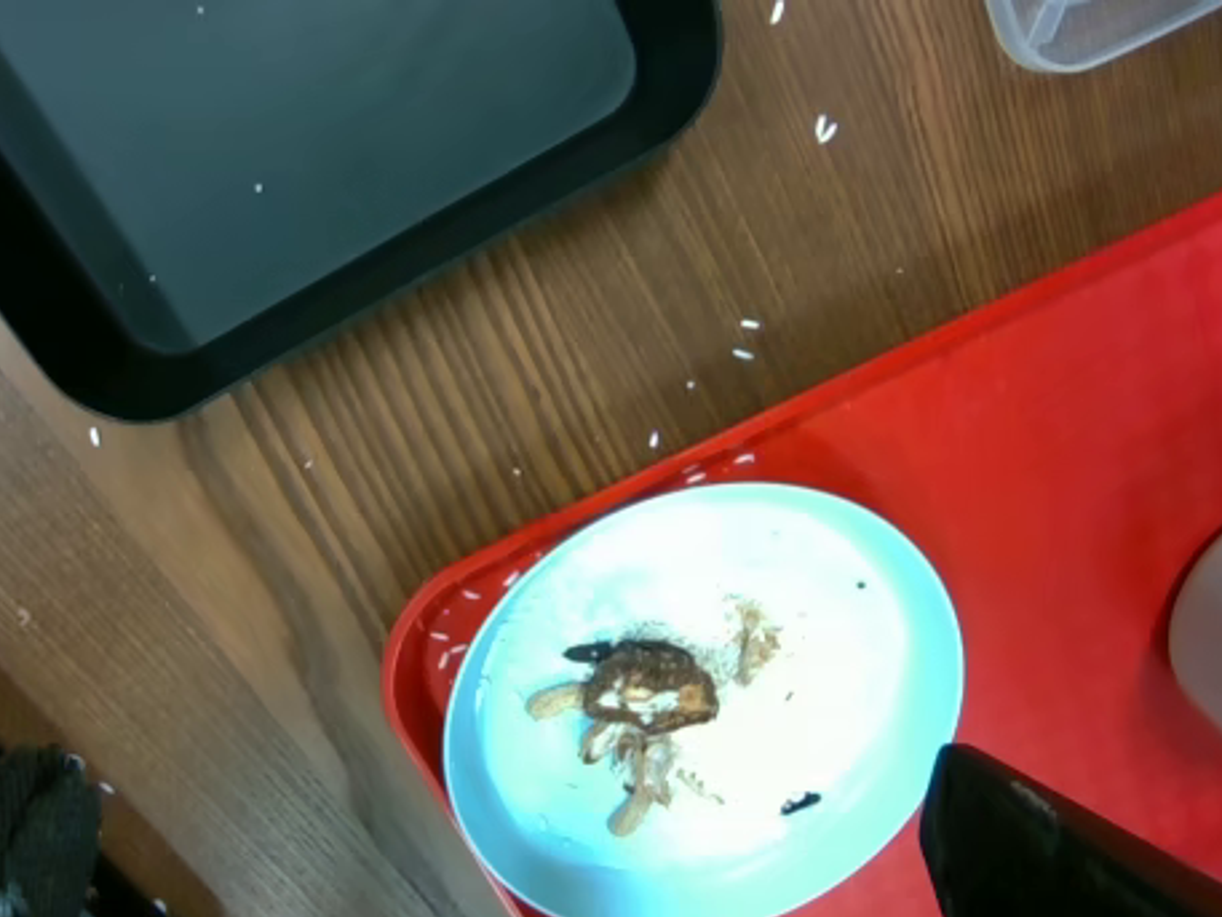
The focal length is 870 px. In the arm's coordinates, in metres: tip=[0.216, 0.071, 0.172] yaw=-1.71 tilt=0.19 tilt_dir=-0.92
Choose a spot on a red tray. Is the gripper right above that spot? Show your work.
Red tray: at (1129, 402)
Spot straight below the gripper: (427, 401)
Gap right in the image ≈ 0.245 m
Gap up in the image ≈ -0.003 m
Image right, in the arm's axes = (cos(yaw), sin(yaw)) = (cos(-1.71), sin(-1.71)) = (-0.139, -0.990)
Image up, in the arm's axes = (-sin(yaw), cos(yaw)) = (0.990, -0.139)
Move = gap right × image right + gap up × image up = 0.245 × (-0.139, -0.990) + (-0.003) × (0.990, -0.139) = (-0.037, -0.242) m
Goal = tip + move = (0.216, 0.071) + (-0.037, -0.242) = (0.179, -0.171) m
Length of the move = √((-0.037)² + (-0.242)²) = 0.245 m
Lined up (within 0.02 m)? 0.245 ≥ 0.02, so no
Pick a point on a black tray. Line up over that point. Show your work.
Black tray: at (143, 346)
Spot straight below the gripper: (427, 401)
Gap right in the image ≈ -0.083 m
Gap up in the image ≈ 0.020 m
Image right, in the arm's axes = (cos(yaw), sin(yaw)) = (cos(-1.71), sin(-1.71)) = (-0.139, -0.990)
Image up, in the arm's axes = (-sin(yaw), cos(yaw)) = (0.990, -0.139)
Move = gap right × image right + gap up × image up = -0.083 × (-0.139, -0.990) + 0.020 × (0.990, -0.139) = (0.031, 0.079) m
Goal = tip + move = (0.216, 0.071) + (0.031, 0.079) = (0.247, 0.150) m
Length of the move = √(0.031² + 0.079²) = 0.085 m
Lined up before the move (within 0.02 m)? 0.085 ≥ 0.02, so no
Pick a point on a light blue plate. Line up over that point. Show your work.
Light blue plate: at (717, 867)
Spot straight below the gripper: (427, 401)
Gap right in the image ≈ 0.109 m
Gap up in the image ≈ -0.185 m
Image right, in the arm's axes = (cos(yaw), sin(yaw)) = (cos(-1.71), sin(-1.71)) = (-0.139, -0.990)
Image up, in the arm's axes = (-sin(yaw), cos(yaw)) = (0.990, -0.139)
Move = gap right × image right + gap up × image up = 0.109 × (-0.139, -0.990) + (-0.185) × (0.990, -0.139) = (-0.198, -0.082) m
Goal = tip + move = (0.216, 0.071) + (-0.198, -0.082) = (0.018, -0.011) m
Length of the move = √((-0.198)² + (-0.082)²) = 0.214 m
Lined up before the move (within 0.02 m)? 0.214 ≥ 0.02, so no
